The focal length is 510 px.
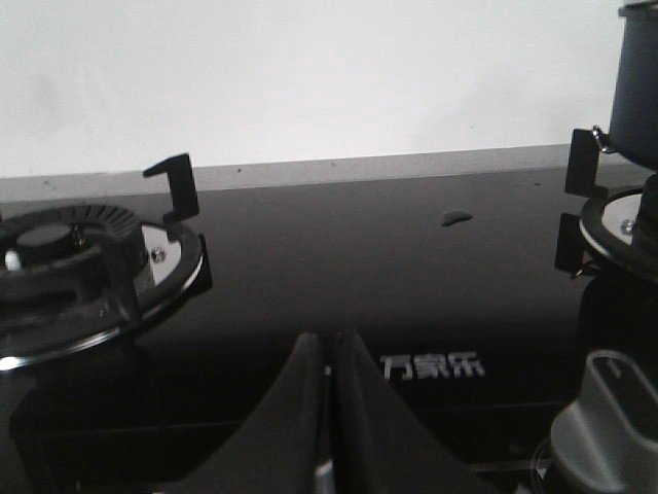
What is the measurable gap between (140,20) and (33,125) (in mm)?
164

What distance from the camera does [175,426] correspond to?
0.210 m

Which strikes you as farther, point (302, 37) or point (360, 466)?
point (302, 37)

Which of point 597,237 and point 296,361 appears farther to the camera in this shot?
point 597,237

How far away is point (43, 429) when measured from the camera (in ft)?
0.701

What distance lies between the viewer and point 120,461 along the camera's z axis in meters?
0.195

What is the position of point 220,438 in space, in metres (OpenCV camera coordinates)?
(-0.043, 0.084, 0.203)

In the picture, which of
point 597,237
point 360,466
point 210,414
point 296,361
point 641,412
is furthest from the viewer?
point 597,237

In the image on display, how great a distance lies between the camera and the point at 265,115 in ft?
1.773

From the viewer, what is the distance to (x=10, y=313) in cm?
27.4

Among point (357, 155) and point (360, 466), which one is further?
point (357, 155)

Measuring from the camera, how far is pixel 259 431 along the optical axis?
0.220ft

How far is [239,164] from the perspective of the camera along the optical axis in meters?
0.562

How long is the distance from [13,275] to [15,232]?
0.067 m

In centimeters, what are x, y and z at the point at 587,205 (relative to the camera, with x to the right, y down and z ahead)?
(18.7, -1.5, 37.1)

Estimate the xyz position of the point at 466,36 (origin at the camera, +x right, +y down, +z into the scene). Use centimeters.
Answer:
(13.8, -19.2, 51.5)

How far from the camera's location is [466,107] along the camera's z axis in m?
0.545

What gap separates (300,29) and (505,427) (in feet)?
1.390

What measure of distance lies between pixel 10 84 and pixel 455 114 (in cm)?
46.2

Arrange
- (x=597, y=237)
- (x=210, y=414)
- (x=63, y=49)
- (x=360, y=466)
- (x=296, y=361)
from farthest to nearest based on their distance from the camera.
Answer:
(x=63, y=49) > (x=597, y=237) > (x=210, y=414) > (x=296, y=361) > (x=360, y=466)

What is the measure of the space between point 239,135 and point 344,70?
13.2 cm

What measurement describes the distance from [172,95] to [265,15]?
126 mm

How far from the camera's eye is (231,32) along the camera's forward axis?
50.4cm
